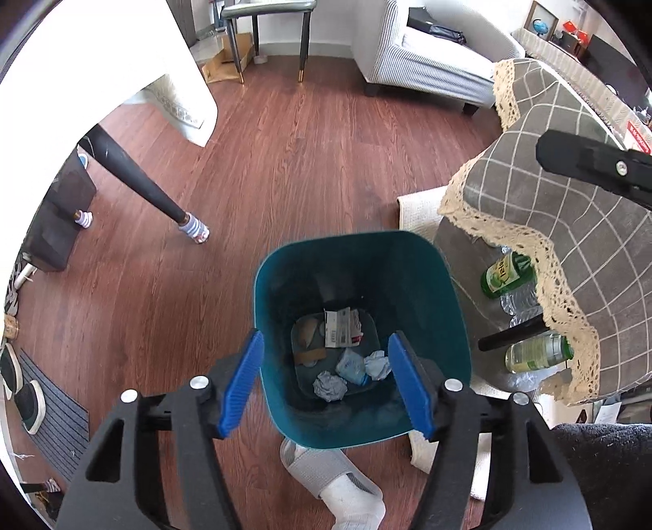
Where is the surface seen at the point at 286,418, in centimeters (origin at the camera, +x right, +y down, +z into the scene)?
(-4.1, 16.1, 23.7)

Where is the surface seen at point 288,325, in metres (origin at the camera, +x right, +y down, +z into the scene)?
(-0.069, 0.106, 0.472)

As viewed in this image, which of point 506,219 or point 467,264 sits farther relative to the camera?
point 467,264

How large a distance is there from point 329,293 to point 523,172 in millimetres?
366

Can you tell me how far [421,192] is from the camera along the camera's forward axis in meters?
0.634

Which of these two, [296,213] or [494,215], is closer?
[494,215]

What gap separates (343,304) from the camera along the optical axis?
1.671 feet

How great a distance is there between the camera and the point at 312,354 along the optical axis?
0.481 meters

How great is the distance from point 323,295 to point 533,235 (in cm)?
35.4

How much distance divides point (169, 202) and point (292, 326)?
14.16 inches

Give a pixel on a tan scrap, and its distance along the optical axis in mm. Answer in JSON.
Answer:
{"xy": [307, 330], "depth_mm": 502}

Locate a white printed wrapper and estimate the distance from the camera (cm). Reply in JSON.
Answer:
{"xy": [342, 332], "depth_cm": 49.7}

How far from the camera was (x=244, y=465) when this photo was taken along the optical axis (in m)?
0.390

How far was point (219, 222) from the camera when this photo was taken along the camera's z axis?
1.981ft

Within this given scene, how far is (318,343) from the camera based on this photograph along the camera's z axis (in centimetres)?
49.4

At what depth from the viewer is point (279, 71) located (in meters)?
0.995

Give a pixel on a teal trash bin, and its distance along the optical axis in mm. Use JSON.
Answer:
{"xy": [428, 294], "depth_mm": 311}

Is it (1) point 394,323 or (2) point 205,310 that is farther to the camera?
(2) point 205,310

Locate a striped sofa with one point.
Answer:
(428, 53)

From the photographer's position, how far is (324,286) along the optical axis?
0.414 m

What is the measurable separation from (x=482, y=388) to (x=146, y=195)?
0.743 meters
